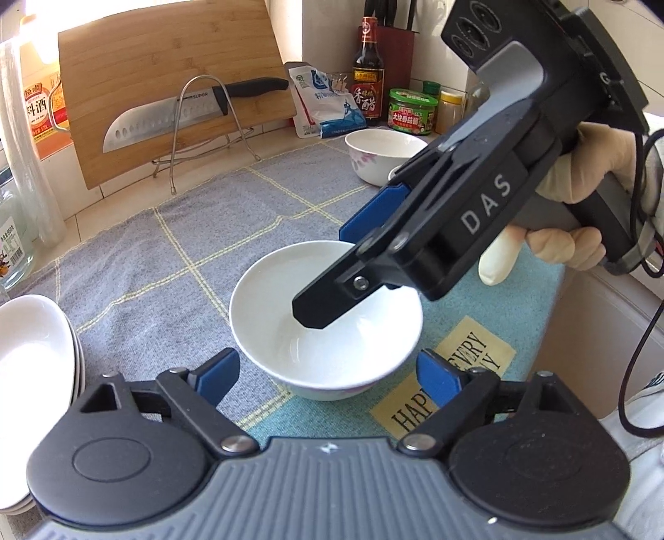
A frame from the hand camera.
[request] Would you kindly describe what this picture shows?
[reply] A gloved hand holds a black gripper device over a white bowl on a kitchen counter, with another gripper in the foreground and a cutting board, knife and condiments behind.
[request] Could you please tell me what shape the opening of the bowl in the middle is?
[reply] The opening of the bowl is round.
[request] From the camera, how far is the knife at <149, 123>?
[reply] 32 centimeters.
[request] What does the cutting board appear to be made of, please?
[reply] Wood or bamboo
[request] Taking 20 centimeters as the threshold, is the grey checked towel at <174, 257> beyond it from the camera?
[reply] Yes.
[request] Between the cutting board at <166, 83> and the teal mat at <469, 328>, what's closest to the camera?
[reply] The teal mat.
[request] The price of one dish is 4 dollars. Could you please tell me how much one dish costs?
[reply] 4 dollars
